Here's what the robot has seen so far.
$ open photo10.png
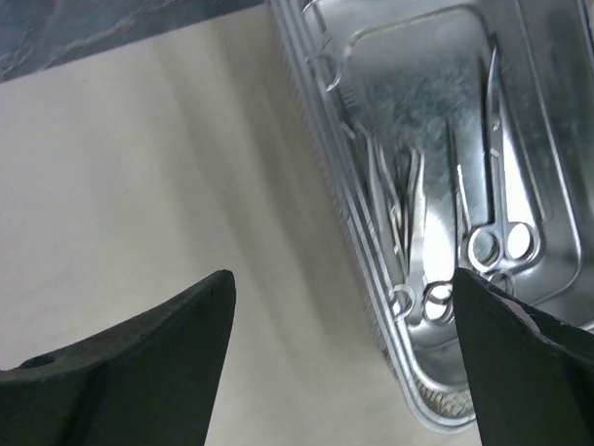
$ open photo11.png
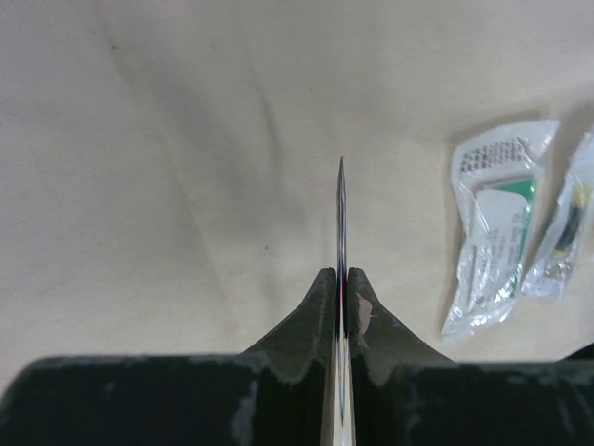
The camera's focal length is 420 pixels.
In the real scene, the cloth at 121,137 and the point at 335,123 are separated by 7 centimeters, point to point.
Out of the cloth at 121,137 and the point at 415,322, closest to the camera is the cloth at 121,137.
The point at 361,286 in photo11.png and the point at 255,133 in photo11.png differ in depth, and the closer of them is the point at 361,286 in photo11.png.
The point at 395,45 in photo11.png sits 15 centimeters from the camera.
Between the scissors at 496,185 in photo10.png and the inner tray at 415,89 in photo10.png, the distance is 8 centimeters.
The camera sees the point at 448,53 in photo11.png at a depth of 16 centimeters.
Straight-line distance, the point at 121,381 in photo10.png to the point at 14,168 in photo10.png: 20 centimeters.
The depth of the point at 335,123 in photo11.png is 16 centimeters.
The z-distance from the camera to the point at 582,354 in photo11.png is 31 centimeters.
